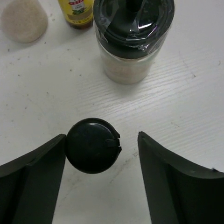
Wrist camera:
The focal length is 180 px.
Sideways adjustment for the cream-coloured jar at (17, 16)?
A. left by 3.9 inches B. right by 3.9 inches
A. left by 3.9 inches
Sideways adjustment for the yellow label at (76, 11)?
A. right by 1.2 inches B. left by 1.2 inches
B. left by 1.2 inches
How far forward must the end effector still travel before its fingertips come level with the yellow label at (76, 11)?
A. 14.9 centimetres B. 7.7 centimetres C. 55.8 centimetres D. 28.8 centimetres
A. 14.9 centimetres
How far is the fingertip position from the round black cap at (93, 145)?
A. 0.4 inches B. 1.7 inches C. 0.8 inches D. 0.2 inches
C. 0.8 inches
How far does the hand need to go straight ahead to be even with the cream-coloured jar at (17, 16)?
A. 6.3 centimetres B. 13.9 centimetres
B. 13.9 centimetres
